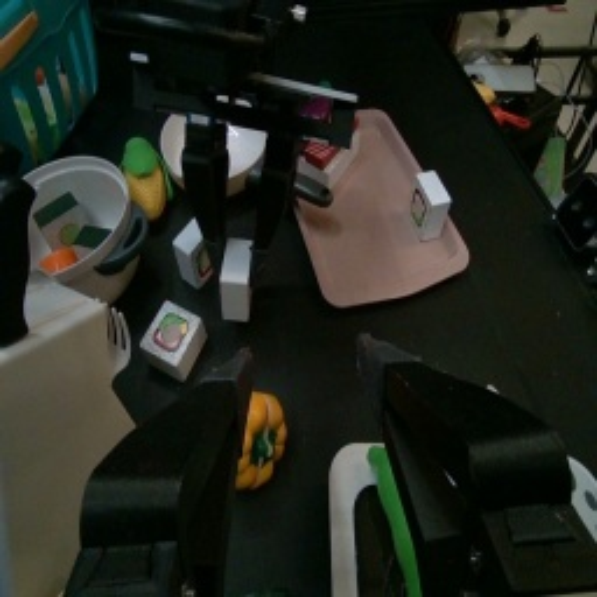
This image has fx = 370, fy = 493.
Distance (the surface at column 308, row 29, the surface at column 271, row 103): 51.5 cm
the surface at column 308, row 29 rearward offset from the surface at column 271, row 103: 43.3 cm
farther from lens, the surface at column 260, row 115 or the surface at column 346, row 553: the surface at column 346, row 553
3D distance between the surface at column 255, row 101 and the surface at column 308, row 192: 18.6 cm
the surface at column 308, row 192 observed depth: 38.8 cm
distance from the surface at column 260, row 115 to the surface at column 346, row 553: 22.7 cm
